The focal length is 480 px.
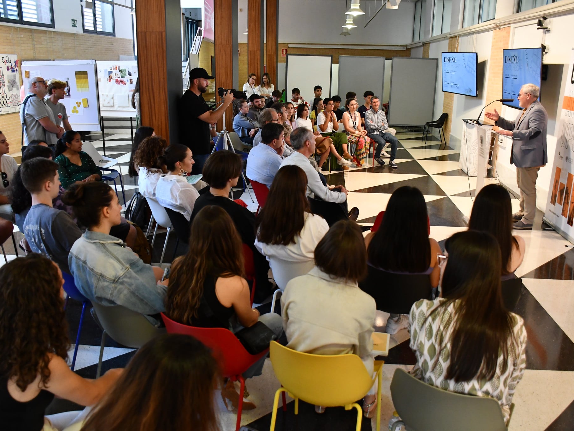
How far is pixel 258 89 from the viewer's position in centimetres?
1182

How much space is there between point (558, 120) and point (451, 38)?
6007 millimetres

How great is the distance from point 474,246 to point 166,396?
113 cm

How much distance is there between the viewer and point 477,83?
8.91m

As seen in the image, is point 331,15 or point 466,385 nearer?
point 466,385

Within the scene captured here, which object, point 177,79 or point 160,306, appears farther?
point 177,79

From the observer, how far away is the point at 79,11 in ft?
38.9

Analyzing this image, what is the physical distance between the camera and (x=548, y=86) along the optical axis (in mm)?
5961

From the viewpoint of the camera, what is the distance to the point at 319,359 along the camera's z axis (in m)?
1.65

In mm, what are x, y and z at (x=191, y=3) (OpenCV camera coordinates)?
(-3079, -6803, 15614)

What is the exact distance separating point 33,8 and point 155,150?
8.48 m

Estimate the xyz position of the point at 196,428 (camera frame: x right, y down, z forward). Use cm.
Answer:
(-20, 47, 108)

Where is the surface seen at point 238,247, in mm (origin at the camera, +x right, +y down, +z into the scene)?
(-205, 135, 2069)

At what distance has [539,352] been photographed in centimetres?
293

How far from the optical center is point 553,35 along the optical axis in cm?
590

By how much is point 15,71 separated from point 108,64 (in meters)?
1.94

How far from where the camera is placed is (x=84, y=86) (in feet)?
23.9

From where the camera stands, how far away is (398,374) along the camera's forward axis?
1.62m

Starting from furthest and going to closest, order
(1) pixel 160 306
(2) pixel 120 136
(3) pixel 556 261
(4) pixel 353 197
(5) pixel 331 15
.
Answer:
1. (5) pixel 331 15
2. (2) pixel 120 136
3. (4) pixel 353 197
4. (3) pixel 556 261
5. (1) pixel 160 306

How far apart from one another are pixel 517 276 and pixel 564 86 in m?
2.83

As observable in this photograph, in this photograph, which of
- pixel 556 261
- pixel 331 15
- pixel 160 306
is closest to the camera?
pixel 160 306

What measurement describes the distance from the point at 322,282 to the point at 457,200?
15.8ft

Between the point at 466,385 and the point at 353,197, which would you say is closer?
the point at 466,385
